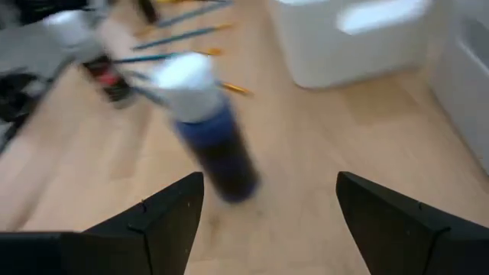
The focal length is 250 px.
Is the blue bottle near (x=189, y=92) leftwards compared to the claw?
yes

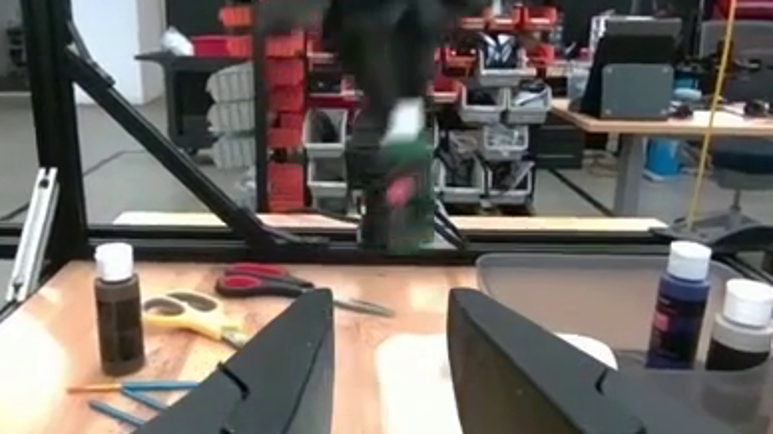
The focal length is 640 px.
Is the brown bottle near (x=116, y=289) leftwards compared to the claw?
yes

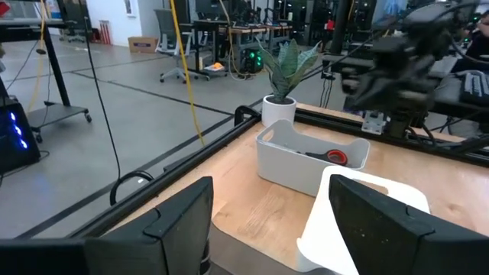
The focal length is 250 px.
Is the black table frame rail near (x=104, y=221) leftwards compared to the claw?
yes

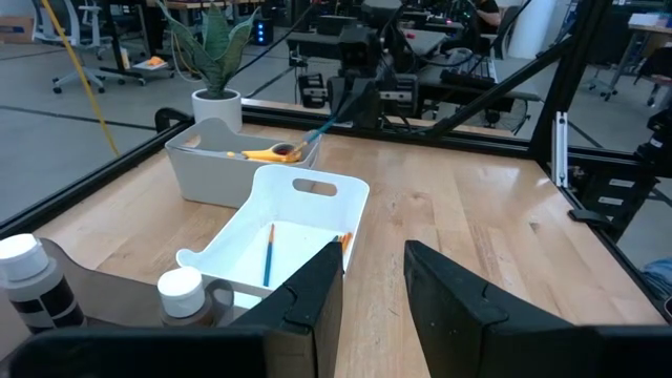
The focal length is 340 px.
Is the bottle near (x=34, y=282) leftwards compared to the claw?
yes

